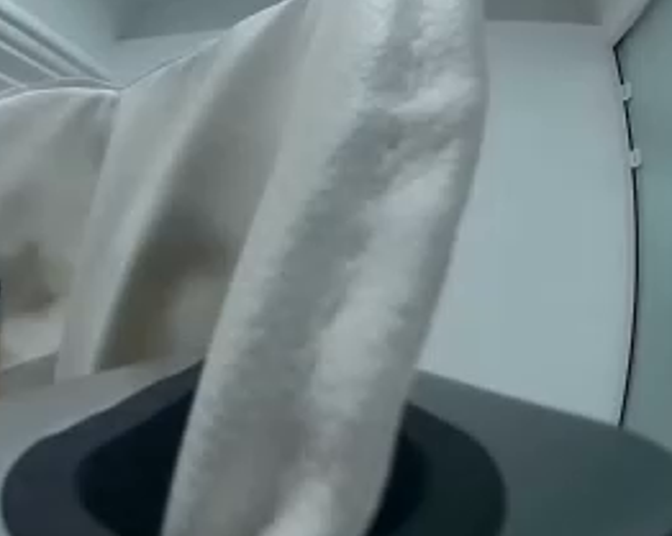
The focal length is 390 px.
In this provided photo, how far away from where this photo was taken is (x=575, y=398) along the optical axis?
1.877 metres

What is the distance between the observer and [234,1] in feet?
7.185

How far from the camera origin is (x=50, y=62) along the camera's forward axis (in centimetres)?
156.2

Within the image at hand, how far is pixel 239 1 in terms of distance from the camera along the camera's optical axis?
2.183 m

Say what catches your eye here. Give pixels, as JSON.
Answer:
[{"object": "cloth", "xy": [321, 275]}]

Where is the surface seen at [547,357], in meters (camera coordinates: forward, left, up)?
(1.894, -1.025, -0.465)

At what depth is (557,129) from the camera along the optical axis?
185.1 cm

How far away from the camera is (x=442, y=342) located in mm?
1966

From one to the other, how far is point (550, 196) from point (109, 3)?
3140 mm

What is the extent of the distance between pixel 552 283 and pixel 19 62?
312.2cm

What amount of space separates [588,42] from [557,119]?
53.2 centimetres

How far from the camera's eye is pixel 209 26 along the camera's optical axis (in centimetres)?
221.3

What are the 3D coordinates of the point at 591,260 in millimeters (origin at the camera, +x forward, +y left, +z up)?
(1850, -1260, -17)

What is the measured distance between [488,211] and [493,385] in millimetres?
842

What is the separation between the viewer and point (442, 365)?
1967 millimetres
